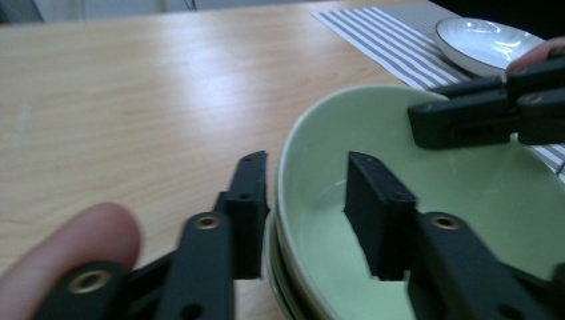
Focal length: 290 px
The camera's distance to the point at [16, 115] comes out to two hundred seventy-three millimetres.
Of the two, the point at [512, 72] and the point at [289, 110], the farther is the point at [289, 110].
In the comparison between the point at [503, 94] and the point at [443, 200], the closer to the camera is the point at [503, 94].
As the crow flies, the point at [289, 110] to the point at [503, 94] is two hundred ten millimetres.
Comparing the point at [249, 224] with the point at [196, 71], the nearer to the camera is the point at [249, 224].
